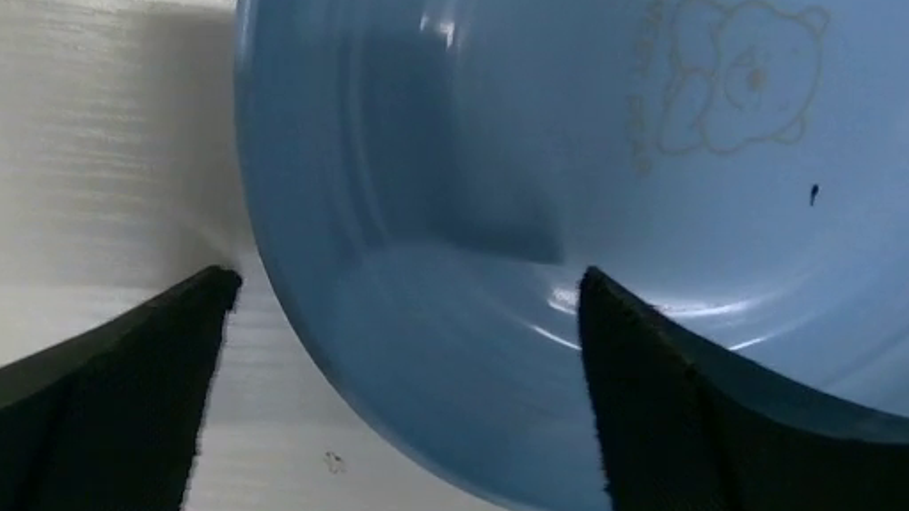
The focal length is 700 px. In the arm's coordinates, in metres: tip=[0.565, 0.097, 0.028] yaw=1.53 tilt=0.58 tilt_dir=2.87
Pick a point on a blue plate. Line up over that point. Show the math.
Blue plate: pixel (645, 23)
Going straight down, the gripper lands at: (397, 277)
Gap right in the image ≈ 0.051 m
Gap up in the image ≈ 0.053 m
Image right, in the arm's axes = (cos(yaw), sin(yaw)) = (cos(1.53), sin(1.53)) = (0.041, 0.999)
Image up, in the arm's axes = (-sin(yaw), cos(yaw)) = (-0.999, 0.041)
Move = gap right × image right + gap up × image up = 0.051 × (0.041, 0.999) + 0.053 × (-0.999, 0.041) = (-0.051, 0.053) m
New position = tip + move = (0.565, 0.097) + (-0.051, 0.053) = (0.514, 0.150) m
Length of the move = √((-0.051)² + 0.053²) = 0.074 m
Already lined up (within 0.02 m)? 0.074 ≥ 0.02, so no
